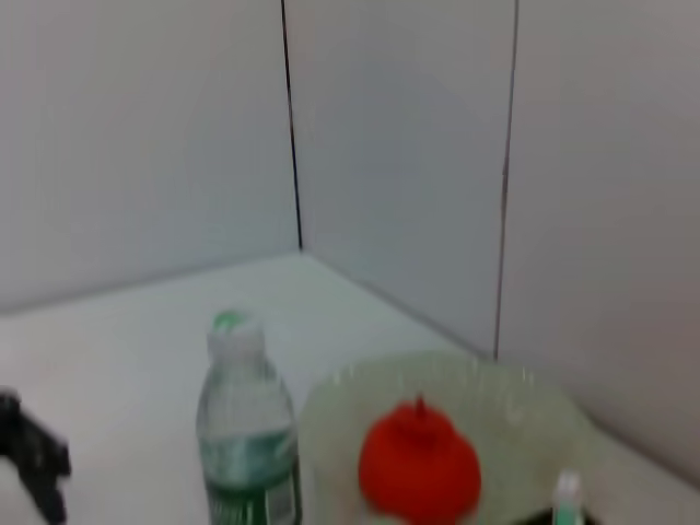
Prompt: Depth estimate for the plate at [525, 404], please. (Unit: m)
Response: 0.53 m from the camera.

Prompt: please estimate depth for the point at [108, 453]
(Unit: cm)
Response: It's 55 cm away.

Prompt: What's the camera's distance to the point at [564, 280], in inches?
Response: Roughly 21 in.

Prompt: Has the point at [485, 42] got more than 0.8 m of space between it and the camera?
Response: Nope.

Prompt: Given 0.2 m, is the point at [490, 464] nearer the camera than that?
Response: Nope.

